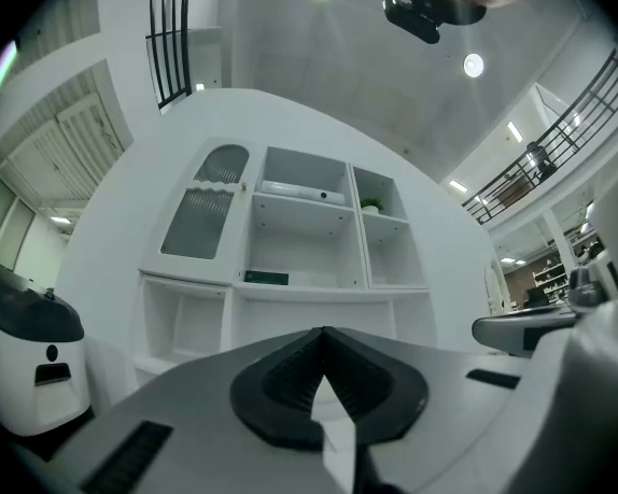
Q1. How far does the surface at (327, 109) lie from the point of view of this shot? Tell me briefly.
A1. Its depth is about 2.720 metres.

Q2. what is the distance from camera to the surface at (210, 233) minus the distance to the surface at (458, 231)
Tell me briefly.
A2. Close to -0.770 metres.

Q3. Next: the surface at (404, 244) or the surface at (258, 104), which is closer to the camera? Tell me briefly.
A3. The nearer one is the surface at (404, 244).

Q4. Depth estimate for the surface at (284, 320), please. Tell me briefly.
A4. It's 0.603 metres away.

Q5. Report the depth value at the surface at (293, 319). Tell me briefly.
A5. It's about 0.611 metres away.

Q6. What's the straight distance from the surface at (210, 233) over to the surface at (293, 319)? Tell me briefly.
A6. It's about 0.432 metres.

